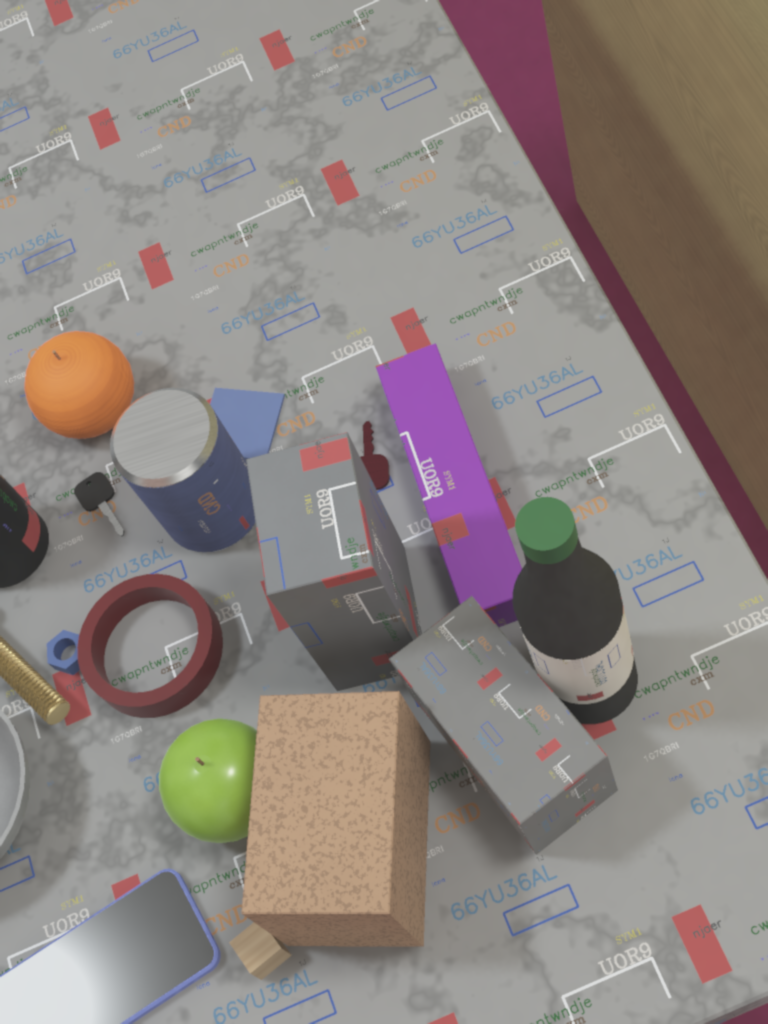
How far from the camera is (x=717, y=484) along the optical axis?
181.7 centimetres

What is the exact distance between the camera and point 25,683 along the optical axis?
1.032 metres

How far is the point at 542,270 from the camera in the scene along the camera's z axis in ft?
3.663

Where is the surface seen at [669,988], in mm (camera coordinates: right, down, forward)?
(164, 274, 879)

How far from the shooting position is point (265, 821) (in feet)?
2.867

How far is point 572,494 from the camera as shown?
1.031 m

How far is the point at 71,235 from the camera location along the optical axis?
1232mm

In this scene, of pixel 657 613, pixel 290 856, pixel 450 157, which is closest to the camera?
pixel 290 856

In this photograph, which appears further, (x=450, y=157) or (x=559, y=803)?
(x=450, y=157)

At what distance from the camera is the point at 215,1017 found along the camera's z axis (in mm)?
929

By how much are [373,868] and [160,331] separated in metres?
0.493

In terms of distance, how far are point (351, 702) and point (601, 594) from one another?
0.548ft

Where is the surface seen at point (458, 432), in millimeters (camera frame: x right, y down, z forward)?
(50, -54, 1029)

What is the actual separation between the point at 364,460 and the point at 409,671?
0.204m

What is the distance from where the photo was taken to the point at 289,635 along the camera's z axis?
103.1 centimetres

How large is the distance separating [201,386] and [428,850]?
39.5 centimetres

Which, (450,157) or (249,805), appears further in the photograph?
(450,157)

